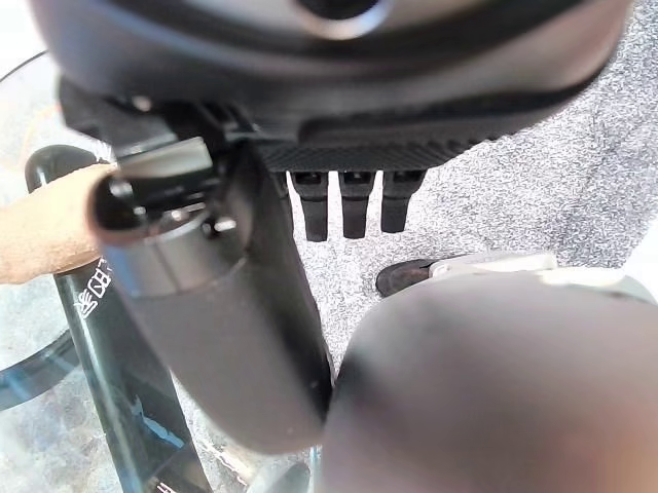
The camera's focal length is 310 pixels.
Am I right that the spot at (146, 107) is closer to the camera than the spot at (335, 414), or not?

Yes

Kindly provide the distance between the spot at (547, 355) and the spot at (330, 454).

About 60 millimeters

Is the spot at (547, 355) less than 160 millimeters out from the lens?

Yes

